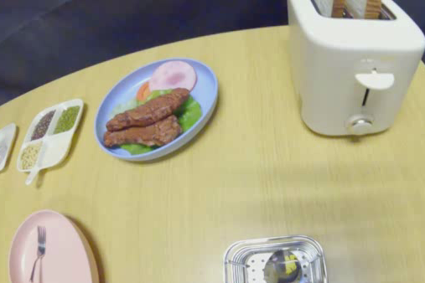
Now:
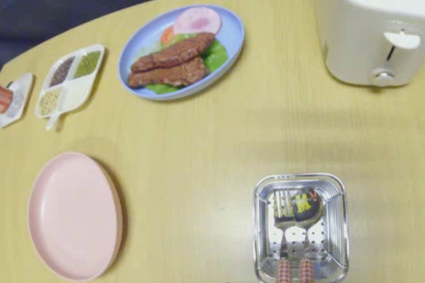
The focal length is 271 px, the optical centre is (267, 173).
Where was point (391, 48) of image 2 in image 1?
[365, 92]
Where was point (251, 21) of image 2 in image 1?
[226, 75]
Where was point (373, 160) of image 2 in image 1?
[357, 213]
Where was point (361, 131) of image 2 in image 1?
[342, 184]
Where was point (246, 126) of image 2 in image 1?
[222, 186]
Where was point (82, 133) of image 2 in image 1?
[60, 191]
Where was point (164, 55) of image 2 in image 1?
[138, 113]
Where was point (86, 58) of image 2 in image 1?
[66, 113]
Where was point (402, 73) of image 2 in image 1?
[380, 117]
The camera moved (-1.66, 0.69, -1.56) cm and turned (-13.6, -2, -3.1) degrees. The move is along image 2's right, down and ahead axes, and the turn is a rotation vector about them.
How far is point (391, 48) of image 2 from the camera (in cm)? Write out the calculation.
Same point in image 1: (365, 92)
Lens distortion: too large to triangulate
Depth by eye ≈ 23.9 cm
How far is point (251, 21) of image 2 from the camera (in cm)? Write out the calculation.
Same point in image 1: (226, 75)
Lens distortion: too large to triangulate
Depth by eye ≈ 38.4 cm
